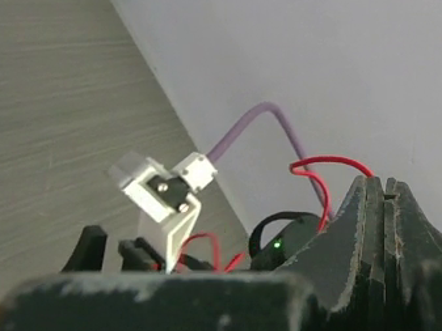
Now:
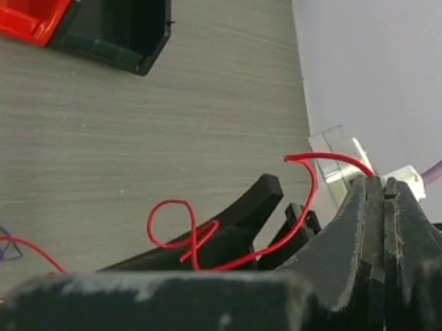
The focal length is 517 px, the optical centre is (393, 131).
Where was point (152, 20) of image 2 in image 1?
out of view
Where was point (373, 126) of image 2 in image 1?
[243, 92]
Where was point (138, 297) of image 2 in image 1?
on the gripper
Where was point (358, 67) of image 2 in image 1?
[205, 36]
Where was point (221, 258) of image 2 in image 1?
hidden
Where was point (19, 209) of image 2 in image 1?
out of view
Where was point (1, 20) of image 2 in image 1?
out of view
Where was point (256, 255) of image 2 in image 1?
hidden
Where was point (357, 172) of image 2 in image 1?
moved
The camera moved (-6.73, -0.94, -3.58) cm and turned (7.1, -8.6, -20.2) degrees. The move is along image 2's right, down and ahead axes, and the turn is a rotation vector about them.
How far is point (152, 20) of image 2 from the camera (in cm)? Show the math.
Match in image 1: out of view, so can't triangulate
Depth by eye ≈ 67.2 cm
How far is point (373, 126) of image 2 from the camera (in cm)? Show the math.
Match in image 1: (243, 92)
Lens distortion: small
Without the rotation = (243, 92) rotated by (-7.1, 8.6, 20.2) degrees = (334, 121)
Parallax in x = 334 − 373 = -39 px
Pixels from centre = 334 − 393 = -59 px
Depth = (focal length × move right − pixels from centre × move ahead) / parallax = (517 × (-6.73) − (-59) × (-3.58)) / (-39) = (-3479.41 − 211.22) / (-39) = -3690.63 / (-39) = 94.6 cm
